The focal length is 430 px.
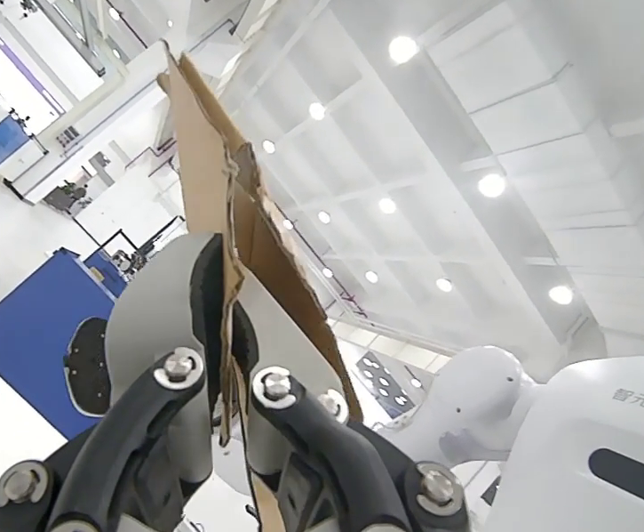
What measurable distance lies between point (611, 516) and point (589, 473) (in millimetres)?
35

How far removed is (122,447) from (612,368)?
0.475 m

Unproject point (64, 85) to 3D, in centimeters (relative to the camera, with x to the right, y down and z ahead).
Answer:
(-394.7, -284.1, 594.8)

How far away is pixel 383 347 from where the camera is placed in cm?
741.2

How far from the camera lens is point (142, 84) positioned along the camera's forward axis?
560.3 cm

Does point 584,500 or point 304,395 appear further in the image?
point 584,500

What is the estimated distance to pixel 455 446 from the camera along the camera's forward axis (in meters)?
0.582

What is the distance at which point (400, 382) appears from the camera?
7.061 m

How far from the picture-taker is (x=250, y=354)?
101 mm

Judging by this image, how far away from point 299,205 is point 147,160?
2565mm

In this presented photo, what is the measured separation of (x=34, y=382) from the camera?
1.279 metres

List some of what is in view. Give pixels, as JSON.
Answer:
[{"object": "carton", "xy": [249, 225]}]

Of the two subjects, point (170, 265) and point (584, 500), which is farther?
point (584, 500)

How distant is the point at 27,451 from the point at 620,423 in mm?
656

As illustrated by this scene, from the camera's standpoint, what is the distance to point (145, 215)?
20.330 ft

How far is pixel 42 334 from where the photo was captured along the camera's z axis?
4.247ft

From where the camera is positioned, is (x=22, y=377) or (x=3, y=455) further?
(x=22, y=377)

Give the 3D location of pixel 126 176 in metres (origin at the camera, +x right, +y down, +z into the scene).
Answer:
(-2.950, -1.384, 6.097)
